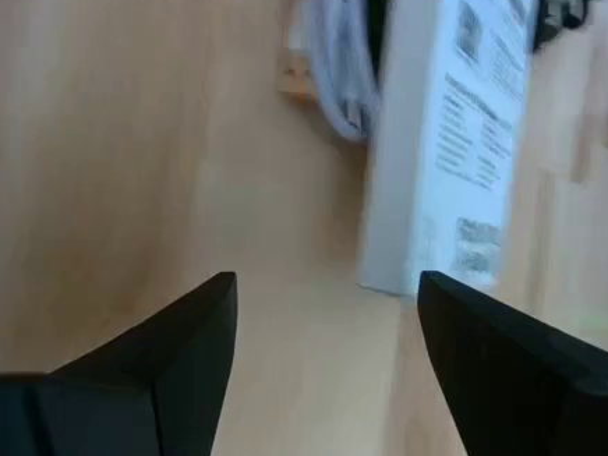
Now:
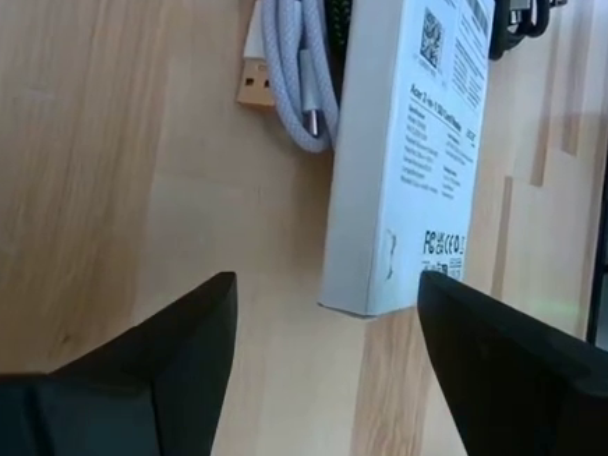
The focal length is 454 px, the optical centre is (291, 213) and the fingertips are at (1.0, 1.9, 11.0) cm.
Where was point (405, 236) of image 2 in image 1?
[440, 221]
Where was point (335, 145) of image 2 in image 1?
[373, 133]
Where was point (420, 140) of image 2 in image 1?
[455, 129]
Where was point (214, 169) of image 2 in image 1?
[255, 156]
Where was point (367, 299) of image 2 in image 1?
[404, 280]
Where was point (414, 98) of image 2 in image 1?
[450, 87]
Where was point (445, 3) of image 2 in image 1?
out of view
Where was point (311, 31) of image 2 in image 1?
[351, 24]
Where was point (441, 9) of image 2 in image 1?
[479, 1]
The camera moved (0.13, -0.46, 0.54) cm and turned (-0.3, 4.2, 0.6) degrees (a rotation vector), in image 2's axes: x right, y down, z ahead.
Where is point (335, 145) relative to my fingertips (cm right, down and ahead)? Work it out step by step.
Match in image 1: (373, 133)
Lens distortion: small, but there's too little parallax to triangulate reliably
Depth ≈ 11.7 cm
Right of the camera = (x - centre x) · depth / focal length = (335 - 291) · 11.7 / 454 = 1.1 cm
Down from the camera = (y - centre y) · depth / focal length = (145 - 213) · 11.7 / 454 = -1.8 cm
Offset = (right, down, depth) - fingertips = (1.1, -1.8, 11.7) - (1.0, 1.9, 11.0) = (0.1, -3.7, 0.7) cm
Between the fingers? no
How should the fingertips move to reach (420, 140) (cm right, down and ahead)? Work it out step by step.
Match in image 1: (455, 129)
Lens distortion: small
Corrected for the turn = (455, 129) rotated by (0.3, -4.2, -0.6) degrees = (418, 127)
Parallax in y = 127 - 140 = -13 px
Pixels from centre = 127 - 213 = -86 px
Depth = (focal length · move down - pixels from centre · move ahead) / parallax = (454 · (-0.46) - (-86) · 0.54) / (-13) = (-208.84 - (-46.44)) / (-13) = -162.4 / (-13) = 12.5 cm
Right of the camera = (x - centre x) · depth / focal length = (420 - 291) · 12.5 / 454 = 3.6 cm
Down from the camera = (y - centre y) · depth / focal length = (140 - 213) · 12.5 / 454 = -2.0 cm
Offset = (right, down, depth) - fingertips = (3.6, -2.0, 12.5) - (1.0, 1.9, 11.0) = (2.6, -3.9, 1.5) cm
Between the fingers? no
